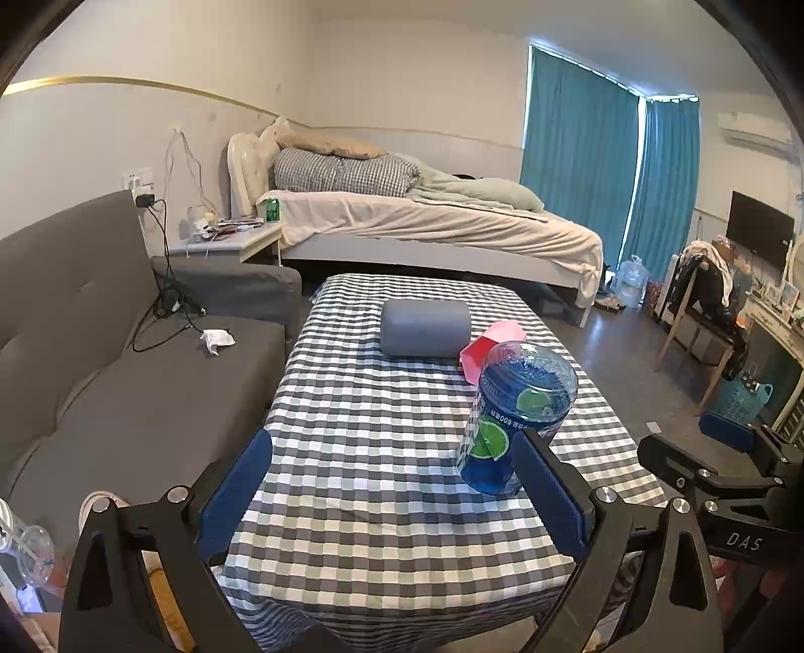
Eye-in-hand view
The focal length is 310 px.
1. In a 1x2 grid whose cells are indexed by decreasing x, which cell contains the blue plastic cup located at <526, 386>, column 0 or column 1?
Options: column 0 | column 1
column 0
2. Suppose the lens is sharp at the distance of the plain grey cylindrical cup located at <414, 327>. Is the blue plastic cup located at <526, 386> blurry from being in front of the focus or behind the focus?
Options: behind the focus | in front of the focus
in front of the focus
